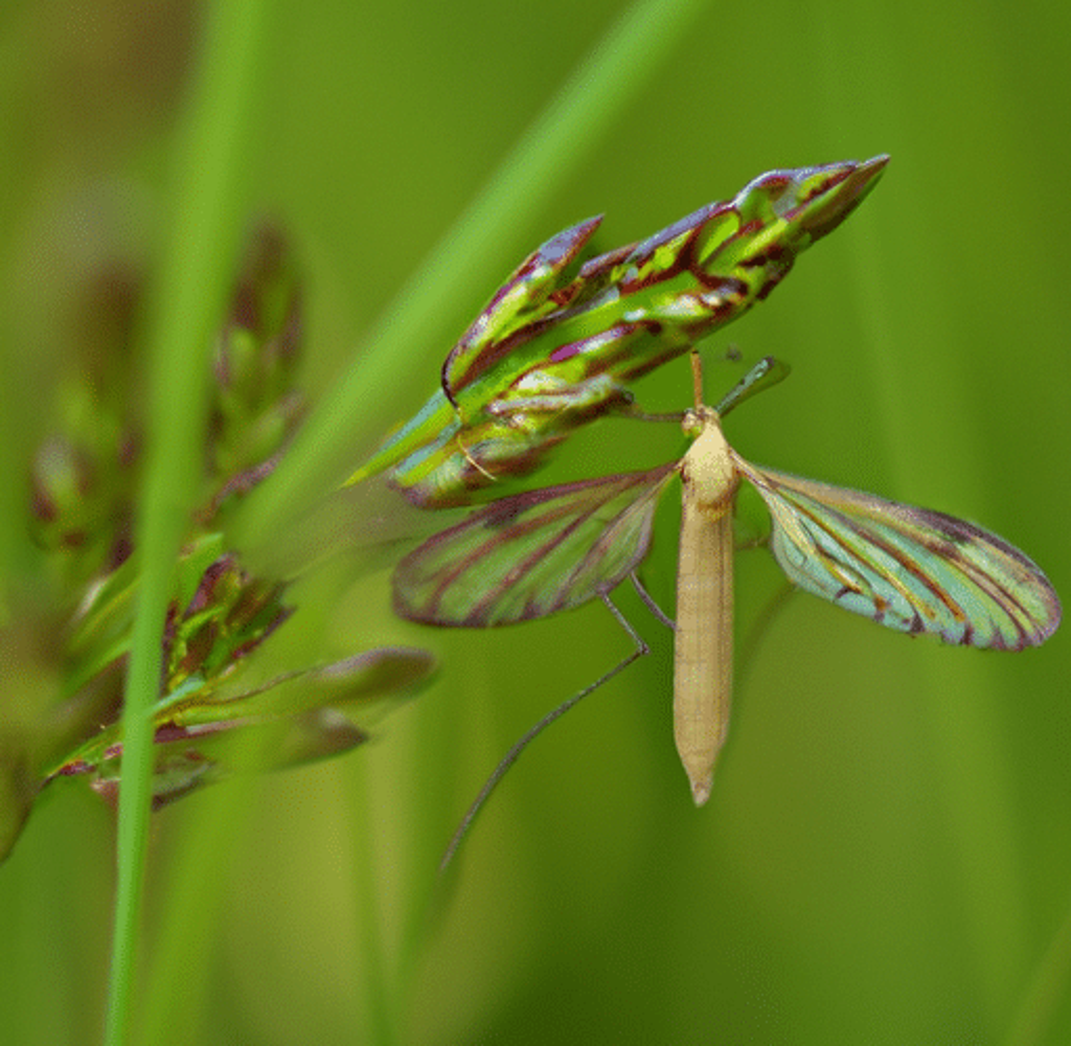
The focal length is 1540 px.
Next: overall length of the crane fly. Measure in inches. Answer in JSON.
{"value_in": 1.4}
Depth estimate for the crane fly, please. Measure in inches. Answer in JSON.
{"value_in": 3.5}
